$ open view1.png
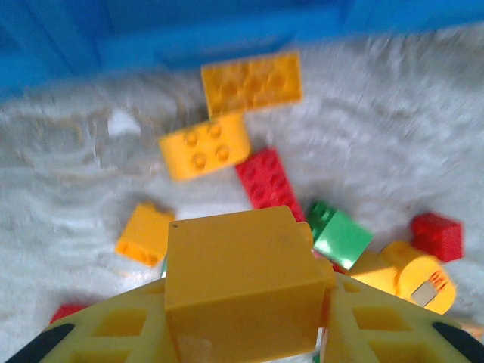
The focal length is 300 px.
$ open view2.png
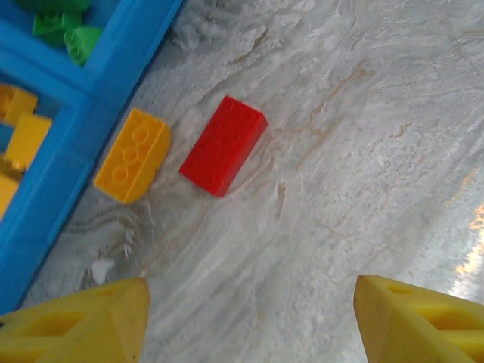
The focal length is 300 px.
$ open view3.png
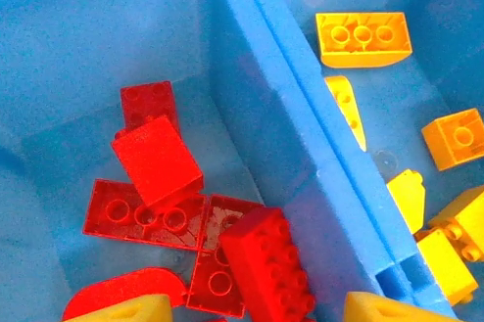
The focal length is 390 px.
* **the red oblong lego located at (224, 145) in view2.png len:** 6.3 centimeters
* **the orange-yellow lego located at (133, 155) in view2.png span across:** 3.7 centimeters
